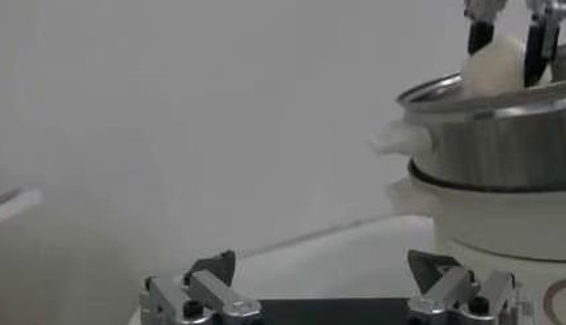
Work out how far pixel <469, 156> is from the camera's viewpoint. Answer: 12.7 inches
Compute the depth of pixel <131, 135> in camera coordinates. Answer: 28.0 inches
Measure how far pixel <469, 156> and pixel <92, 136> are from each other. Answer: 23.6 inches
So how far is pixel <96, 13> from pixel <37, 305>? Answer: 20.1 inches
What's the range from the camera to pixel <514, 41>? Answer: 14.6 inches
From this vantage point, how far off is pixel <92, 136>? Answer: 28.0 inches
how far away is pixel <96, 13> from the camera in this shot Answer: 26.6 inches
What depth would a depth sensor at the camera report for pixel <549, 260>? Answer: 12.0 inches
